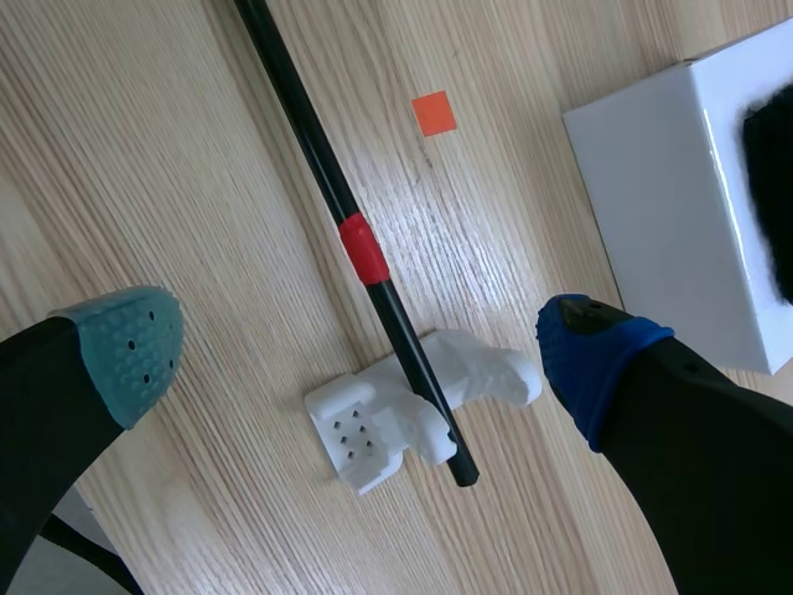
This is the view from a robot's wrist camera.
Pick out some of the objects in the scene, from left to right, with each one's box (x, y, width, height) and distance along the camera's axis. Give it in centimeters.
1. black rod: [235, 0, 243, 486]; 18.8 cm
2. white plastic holder: [305, 330, 236, 165]; 21.2 cm
3. orange square: [413, 90, 43, 46]; 23.8 cm
4. white box: [564, 20, 229, 353]; 22.9 cm

